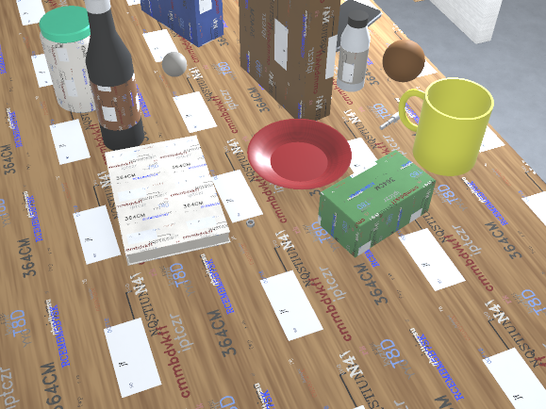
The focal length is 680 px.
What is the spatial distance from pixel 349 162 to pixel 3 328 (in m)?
0.485

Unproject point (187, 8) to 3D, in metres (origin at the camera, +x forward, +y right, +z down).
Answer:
(1.113, -0.141, -0.323)

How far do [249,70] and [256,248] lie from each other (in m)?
0.363

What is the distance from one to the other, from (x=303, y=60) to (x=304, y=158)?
0.136m

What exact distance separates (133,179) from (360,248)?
1.032ft

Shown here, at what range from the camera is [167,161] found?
0.929m

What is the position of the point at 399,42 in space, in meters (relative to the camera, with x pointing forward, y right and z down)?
(1.056, 0.197, -0.252)

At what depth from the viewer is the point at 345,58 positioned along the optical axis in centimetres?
103.5

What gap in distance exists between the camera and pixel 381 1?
256.8cm

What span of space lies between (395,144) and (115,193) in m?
0.405

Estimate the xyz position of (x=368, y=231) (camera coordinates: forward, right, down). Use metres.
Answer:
(0.823, 0.115, 0.033)

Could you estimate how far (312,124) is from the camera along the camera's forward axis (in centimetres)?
99.0

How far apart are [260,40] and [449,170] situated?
0.339 m

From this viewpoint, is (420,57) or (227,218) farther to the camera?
(420,57)

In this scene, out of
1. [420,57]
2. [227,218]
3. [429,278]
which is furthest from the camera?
[420,57]

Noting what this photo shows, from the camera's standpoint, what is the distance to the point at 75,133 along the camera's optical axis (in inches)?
39.30

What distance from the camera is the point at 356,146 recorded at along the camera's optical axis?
3.237 feet

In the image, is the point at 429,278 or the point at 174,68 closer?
the point at 429,278

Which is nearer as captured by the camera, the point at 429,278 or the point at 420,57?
the point at 429,278

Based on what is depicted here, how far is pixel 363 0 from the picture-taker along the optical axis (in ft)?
4.146

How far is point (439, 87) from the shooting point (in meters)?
0.938

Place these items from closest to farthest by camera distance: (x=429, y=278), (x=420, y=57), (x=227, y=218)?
(x=429, y=278), (x=227, y=218), (x=420, y=57)

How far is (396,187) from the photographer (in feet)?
2.782
